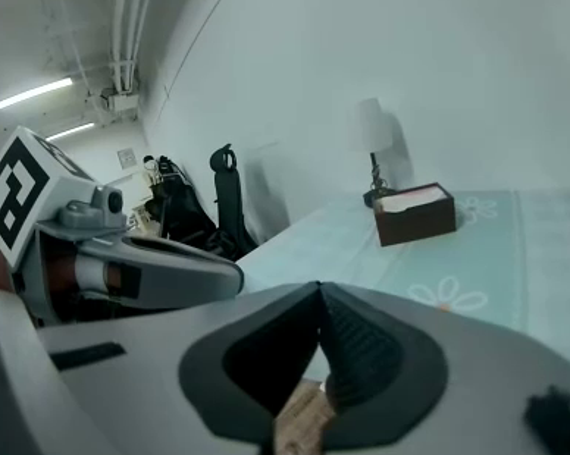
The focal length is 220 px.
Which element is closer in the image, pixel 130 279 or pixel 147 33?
pixel 130 279

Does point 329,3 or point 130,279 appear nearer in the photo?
point 130,279

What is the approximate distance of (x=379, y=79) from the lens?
0.63 meters

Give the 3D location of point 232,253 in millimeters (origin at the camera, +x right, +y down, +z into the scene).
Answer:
(-330, 167, 1446)

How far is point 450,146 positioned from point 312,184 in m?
0.73

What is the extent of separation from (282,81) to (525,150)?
108.4cm

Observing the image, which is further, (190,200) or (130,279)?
(190,200)

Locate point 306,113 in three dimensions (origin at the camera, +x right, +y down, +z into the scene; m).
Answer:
(0.093, -0.547, 0.971)

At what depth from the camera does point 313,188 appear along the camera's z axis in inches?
46.95

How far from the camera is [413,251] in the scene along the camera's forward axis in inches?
18.94

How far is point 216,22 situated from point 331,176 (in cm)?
139.2

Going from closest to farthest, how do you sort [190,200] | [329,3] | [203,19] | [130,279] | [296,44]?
[130,279], [329,3], [296,44], [203,19], [190,200]

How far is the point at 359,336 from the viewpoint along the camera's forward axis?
8.4cm

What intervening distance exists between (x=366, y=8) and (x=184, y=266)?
0.93 m

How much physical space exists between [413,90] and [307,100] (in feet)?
1.68

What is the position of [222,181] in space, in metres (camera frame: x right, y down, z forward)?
(-0.402, -0.283, 1.389)

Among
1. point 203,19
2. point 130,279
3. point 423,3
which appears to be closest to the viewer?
point 130,279

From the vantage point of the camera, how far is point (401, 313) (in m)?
0.08

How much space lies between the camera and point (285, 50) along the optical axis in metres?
0.86

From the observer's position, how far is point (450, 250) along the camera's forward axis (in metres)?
0.43

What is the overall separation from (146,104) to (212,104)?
326.0 cm

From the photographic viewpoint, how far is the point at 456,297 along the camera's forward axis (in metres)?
0.33

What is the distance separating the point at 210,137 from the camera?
1926mm
